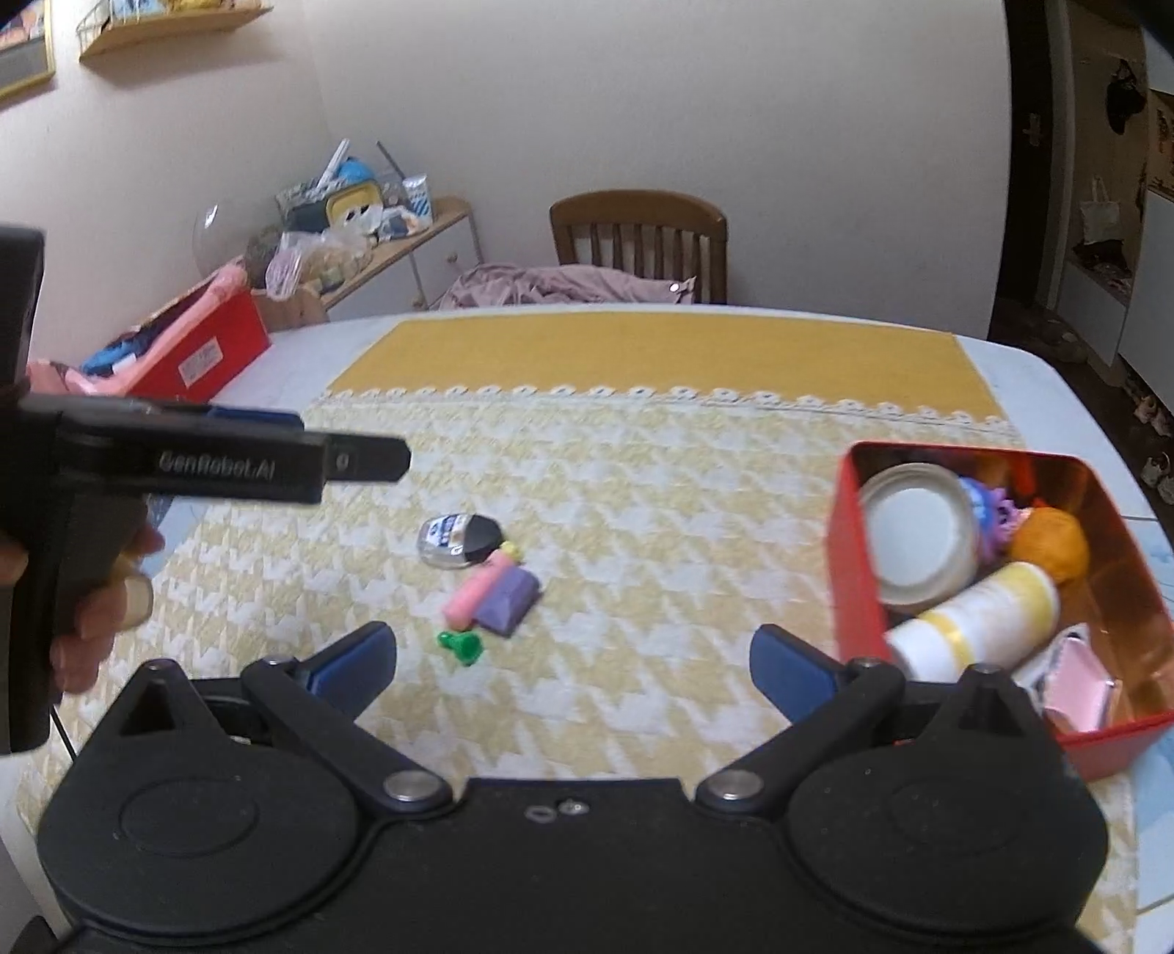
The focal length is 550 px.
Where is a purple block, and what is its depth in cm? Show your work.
Position in the image: (515, 591)
Edge pixels: (487, 629), (529, 572)
Apparent size = sqrt((529 - 487)^2 + (629 - 572)^2) = 71 px
True size ≈ 3.9 cm
Distance = focal length * true size / apparent size = 550 * 3.9 / 71 = 30.2 cm
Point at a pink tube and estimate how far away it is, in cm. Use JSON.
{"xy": [462, 604], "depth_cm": 29.2}
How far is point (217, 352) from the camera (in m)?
0.633
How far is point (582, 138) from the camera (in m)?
1.011
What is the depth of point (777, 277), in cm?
112.1
